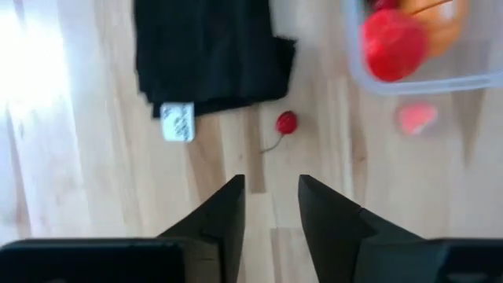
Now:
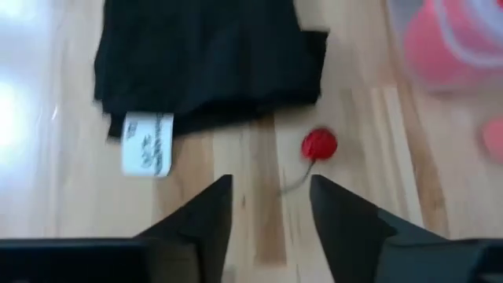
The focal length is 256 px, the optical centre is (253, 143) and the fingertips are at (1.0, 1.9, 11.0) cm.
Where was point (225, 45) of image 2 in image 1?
[222, 53]
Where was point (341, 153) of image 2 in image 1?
[301, 127]
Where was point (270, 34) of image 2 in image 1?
[252, 43]
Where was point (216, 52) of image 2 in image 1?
[216, 58]
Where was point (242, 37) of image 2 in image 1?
[233, 45]
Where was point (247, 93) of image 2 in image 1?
[238, 92]
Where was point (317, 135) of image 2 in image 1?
[285, 118]
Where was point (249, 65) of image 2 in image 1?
[239, 70]
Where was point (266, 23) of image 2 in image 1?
[249, 34]
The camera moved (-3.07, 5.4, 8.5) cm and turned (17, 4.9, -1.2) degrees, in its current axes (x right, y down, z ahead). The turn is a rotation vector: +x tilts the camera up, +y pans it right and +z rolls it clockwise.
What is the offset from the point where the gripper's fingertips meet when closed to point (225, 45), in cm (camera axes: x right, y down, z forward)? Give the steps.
In image 1: (222, 53)
Lens distortion: small
Corrected for the turn = (222, 53) rotated by (-17, -4.9, 1.2) degrees = (203, 131)
Parallax in y = 131 - 45 = 86 px
Pixels from centre = 131 - 143 = -12 px
Depth = (focal length × move down - pixels from centre × move ahead) / parallax = (256 × 5.4 - (-12) × 8.5) / 86 = (1382.4 - (-102)) / 86 = 1484.4 / 86 = 17.3 cm
Right of the camera = (x - centre x) × depth / focal length = (225 - 253) × 17.3 / 256 = -1.9 cm
Down from the camera = (y - centre y) × depth / focal length = (45 - 143) × 17.3 / 256 = -6.6 cm
Offset = (right, down, depth) - fingertips = (-1.9, -6.6, 17.3) - (1.0, 1.9, 11.0) = (-2.9, -8.5, 6.3) cm
Between the fingers? no
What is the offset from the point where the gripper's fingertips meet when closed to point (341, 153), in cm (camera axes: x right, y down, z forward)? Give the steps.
In image 1: (301, 127)
Lens distortion: small
Corrected for the turn = (301, 127) rotated by (-17, -4.9, 1.2) degrees = (279, 205)
Parallax in x = 279 - 341 = -62 px
Pixels from centre = 279 - 253 = 26 px
Depth = (focal length × move right - pixels from centre × move ahead) / parallax = (256 × (-3.07) - 26 × 8.5) / (-62) = (-785.92 - 221) / (-62) = -1006.92 / (-62) = 16.2 cm
Right of the camera = (x - centre x) × depth / focal length = (341 - 253) × 16.2 / 256 = 5.6 cm
Down from the camera = (y - centre y) × depth / focal length = (153 - 143) × 16.2 / 256 = 0.6 cm
Offset = (right, down, depth) - fingertips = (5.6, 0.6, 16.2) - (1.0, 1.9, 11.0) = (4.6, -1.3, 5.2) cm
Between the fingers? no
